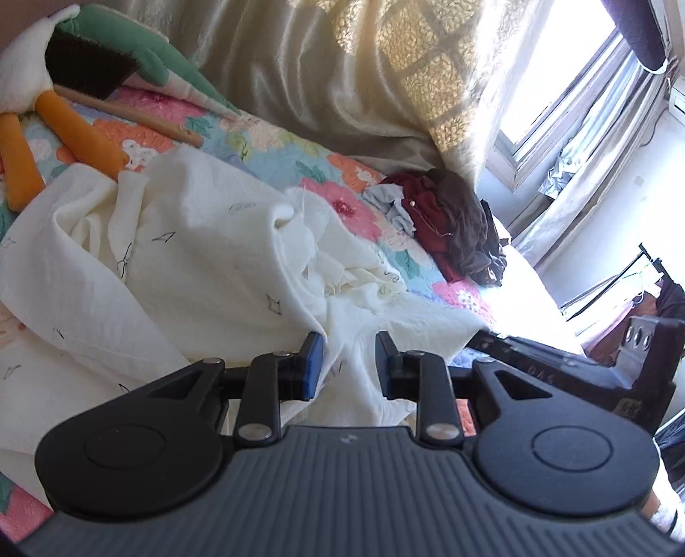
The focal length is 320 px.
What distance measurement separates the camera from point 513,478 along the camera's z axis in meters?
0.044

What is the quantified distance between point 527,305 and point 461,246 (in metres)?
0.358

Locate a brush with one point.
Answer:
(89, 63)

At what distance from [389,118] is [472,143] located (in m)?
0.237

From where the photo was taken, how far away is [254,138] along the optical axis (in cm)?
48.5

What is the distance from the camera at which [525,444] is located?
0.051m

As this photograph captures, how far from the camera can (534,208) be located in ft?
5.246

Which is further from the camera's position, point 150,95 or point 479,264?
point 479,264

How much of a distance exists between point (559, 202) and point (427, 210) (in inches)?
46.93

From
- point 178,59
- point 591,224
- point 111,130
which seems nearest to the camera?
point 111,130

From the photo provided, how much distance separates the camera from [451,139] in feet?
2.466

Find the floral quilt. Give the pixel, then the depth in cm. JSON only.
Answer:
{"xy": [342, 201], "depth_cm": 55.6}

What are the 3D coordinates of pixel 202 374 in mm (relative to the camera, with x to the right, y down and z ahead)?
(-42, 31, 83)

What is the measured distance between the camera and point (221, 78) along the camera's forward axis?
688 mm

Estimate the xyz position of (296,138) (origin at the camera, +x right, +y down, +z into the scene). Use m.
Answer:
(-0.098, -0.256, 0.602)

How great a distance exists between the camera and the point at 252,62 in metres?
0.649

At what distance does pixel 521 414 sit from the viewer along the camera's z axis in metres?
0.061

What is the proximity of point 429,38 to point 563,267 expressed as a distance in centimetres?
150.5
